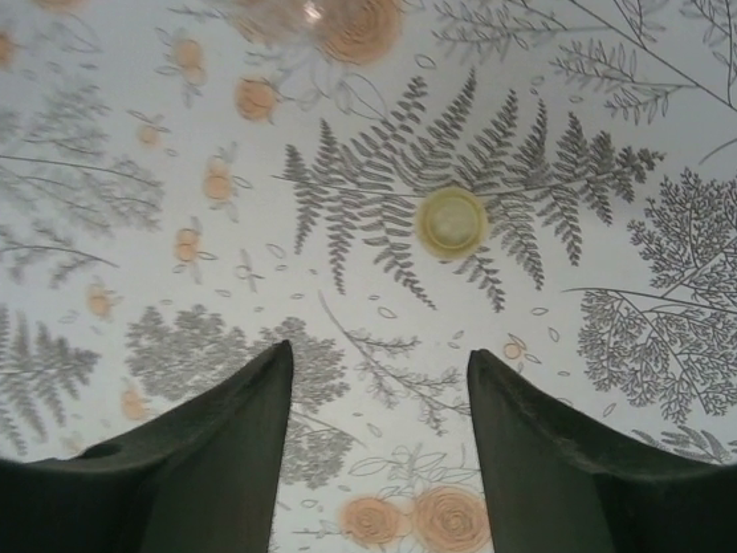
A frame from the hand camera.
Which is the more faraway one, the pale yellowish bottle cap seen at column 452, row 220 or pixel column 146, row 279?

pixel column 146, row 279

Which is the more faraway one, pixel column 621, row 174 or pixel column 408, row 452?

pixel column 408, row 452

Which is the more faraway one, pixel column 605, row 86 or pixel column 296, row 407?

pixel column 296, row 407

